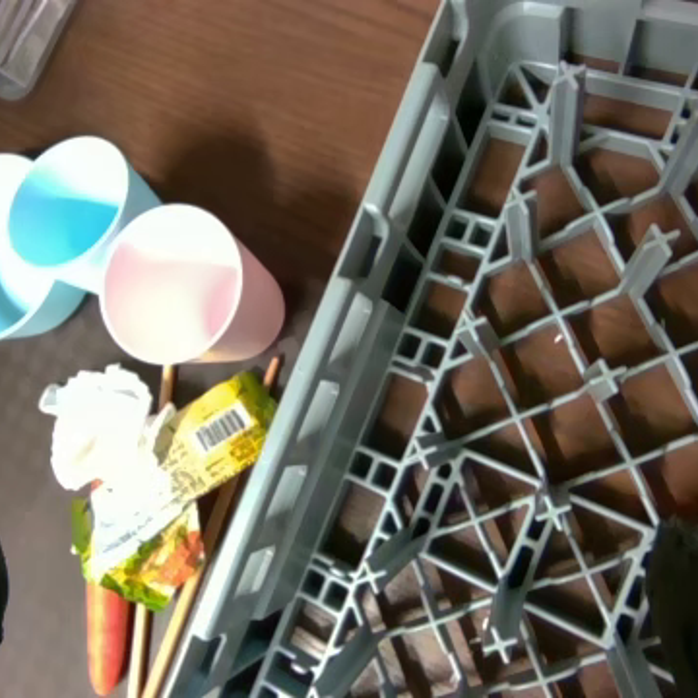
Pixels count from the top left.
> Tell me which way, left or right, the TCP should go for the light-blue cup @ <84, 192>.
left
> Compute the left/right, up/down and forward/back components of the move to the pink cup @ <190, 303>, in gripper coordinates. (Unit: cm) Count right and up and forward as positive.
-7.5, -4.8, 24.2
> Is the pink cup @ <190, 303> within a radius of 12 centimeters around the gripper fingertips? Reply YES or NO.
NO.
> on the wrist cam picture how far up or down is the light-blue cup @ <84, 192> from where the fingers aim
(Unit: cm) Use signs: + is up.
0.3
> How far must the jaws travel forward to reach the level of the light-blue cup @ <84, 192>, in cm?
28.0
